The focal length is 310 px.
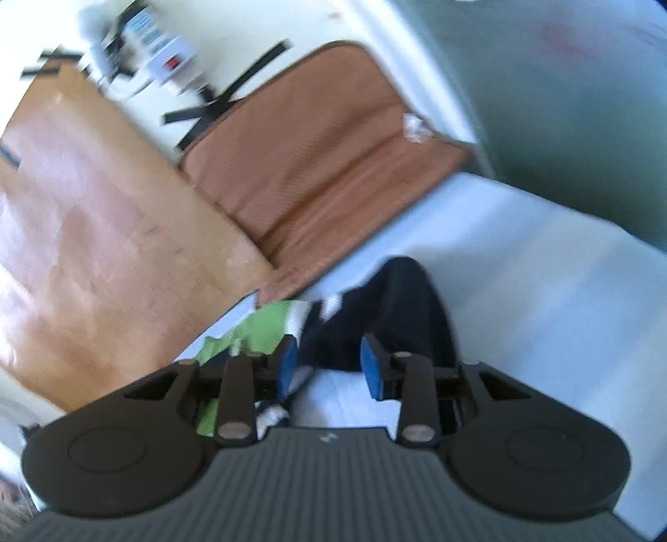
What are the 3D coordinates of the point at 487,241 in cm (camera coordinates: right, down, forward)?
(14.8, -3.4, 26.8)

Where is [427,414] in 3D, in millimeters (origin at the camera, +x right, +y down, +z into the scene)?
(22, 31, 62)

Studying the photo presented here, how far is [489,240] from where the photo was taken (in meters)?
0.27

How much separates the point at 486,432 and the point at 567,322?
177 mm

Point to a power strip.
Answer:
[163,54]

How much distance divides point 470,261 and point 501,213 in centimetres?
7.0

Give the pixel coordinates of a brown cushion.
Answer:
[317,146]

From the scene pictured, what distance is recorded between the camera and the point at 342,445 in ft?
0.18

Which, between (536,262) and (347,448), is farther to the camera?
(536,262)

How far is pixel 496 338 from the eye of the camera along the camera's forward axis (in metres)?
0.20

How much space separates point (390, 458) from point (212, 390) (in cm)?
5.7

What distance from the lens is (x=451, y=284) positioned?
0.865 feet

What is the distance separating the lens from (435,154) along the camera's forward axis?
1.263 ft

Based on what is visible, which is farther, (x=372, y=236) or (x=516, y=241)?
(x=372, y=236)

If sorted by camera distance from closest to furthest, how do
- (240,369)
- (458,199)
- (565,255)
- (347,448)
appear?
(347,448) → (240,369) → (565,255) → (458,199)

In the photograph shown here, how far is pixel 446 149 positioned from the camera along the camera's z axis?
0.38m

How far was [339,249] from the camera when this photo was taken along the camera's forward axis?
385mm

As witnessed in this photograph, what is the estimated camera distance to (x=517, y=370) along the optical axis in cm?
17.6
